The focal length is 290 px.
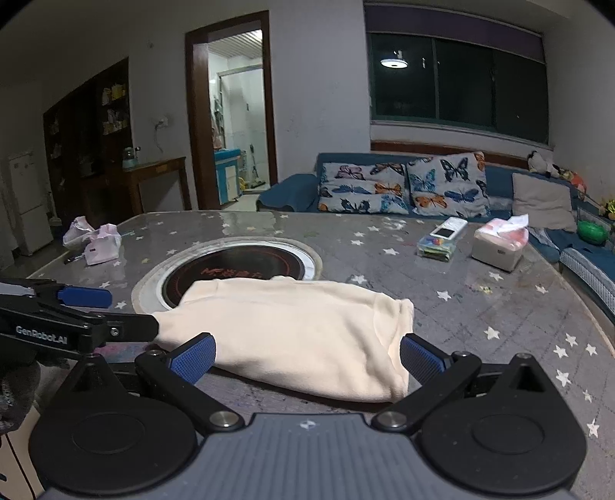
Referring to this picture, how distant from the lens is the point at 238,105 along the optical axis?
3.958 metres

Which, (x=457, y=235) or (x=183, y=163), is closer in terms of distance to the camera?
(x=457, y=235)

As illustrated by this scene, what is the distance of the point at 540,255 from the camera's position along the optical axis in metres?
0.459

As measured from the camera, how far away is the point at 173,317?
0.951 ft

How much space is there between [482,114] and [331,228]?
2.783 meters

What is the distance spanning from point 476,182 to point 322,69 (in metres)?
1.449

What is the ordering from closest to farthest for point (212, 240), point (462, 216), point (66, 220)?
1. point (212, 240)
2. point (462, 216)
3. point (66, 220)

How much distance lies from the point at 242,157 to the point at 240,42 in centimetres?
180.9

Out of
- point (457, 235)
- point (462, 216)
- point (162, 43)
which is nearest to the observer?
point (457, 235)

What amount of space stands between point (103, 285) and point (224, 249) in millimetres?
253

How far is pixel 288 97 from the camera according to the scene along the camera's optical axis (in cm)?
202.7

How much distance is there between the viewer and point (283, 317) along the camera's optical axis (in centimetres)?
30.0

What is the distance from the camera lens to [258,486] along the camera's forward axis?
1.50 inches

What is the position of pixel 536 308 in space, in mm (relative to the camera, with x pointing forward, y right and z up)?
(309, 329, -60)

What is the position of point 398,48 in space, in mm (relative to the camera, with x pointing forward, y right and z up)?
(2136, 910, 2174)

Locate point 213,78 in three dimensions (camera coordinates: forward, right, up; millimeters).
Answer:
(3378, -1380, 2755)

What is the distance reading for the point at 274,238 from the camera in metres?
0.584

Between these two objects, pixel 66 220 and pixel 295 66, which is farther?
pixel 66 220

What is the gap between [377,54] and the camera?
2.224 meters

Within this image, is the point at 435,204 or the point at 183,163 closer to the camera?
the point at 435,204

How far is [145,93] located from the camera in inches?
87.36

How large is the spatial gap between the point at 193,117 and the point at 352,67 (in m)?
1.486

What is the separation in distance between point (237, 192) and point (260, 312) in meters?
3.731
